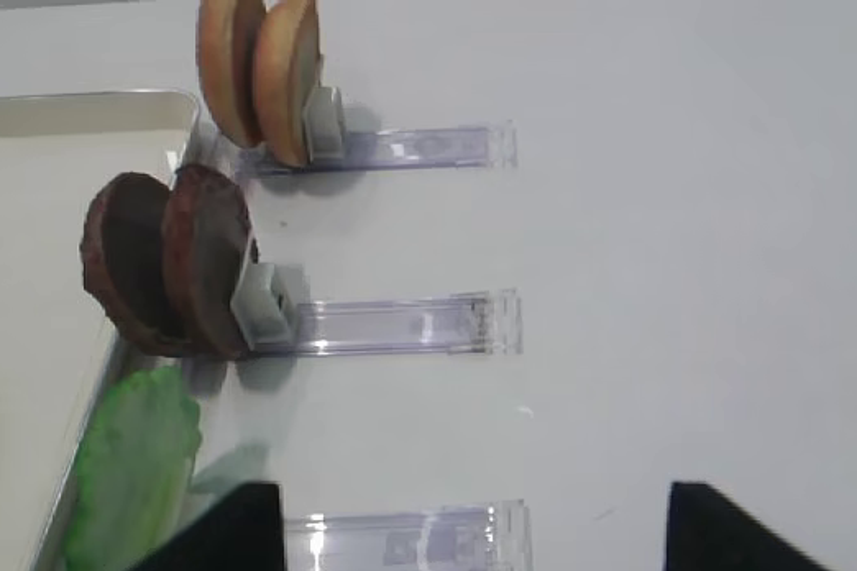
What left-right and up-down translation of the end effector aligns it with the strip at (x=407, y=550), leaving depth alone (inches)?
Adjust 1.1 inches to the left and 5.2 inches down.
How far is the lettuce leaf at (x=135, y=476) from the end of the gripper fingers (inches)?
8.2 inches from the fingertips.
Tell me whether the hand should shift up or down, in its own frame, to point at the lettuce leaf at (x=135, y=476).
In gripper coordinates, pointing straight at the lettuce leaf at (x=135, y=476) requires the gripper to move down.
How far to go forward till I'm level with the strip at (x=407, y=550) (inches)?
About 7.3 inches, forward only.
